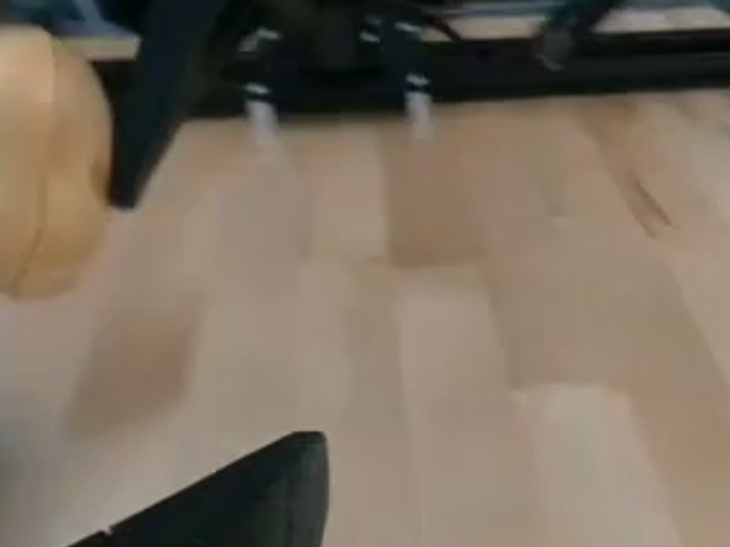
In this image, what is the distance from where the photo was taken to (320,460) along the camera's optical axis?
102 mm

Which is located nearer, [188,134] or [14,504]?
[14,504]

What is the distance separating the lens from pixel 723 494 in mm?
294

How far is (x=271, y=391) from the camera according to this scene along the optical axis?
37.0 cm

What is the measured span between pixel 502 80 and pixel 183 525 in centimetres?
55.3

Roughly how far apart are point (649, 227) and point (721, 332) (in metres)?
0.10

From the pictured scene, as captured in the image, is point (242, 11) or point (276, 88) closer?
point (242, 11)

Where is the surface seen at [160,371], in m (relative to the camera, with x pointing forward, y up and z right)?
(0.389, -0.044, -0.088)

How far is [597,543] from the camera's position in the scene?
0.28 metres

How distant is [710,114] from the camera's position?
561mm

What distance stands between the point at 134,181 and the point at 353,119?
40.0 cm

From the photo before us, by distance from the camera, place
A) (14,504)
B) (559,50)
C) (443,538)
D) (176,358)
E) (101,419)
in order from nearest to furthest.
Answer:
(443,538), (14,504), (101,419), (176,358), (559,50)

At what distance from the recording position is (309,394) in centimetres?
36.6

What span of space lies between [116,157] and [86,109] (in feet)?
0.04

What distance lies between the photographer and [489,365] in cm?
36.9

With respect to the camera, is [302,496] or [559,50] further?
[559,50]

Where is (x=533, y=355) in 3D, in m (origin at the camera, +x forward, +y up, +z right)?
(0.371, -0.037, 0.077)

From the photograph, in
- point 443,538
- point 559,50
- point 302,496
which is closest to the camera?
point 302,496

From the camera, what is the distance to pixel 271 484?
89 mm

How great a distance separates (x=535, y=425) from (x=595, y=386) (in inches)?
1.41

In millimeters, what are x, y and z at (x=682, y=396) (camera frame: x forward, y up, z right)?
(339, -53, 136)

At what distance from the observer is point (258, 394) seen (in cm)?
36.9

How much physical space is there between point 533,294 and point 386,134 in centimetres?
19.9
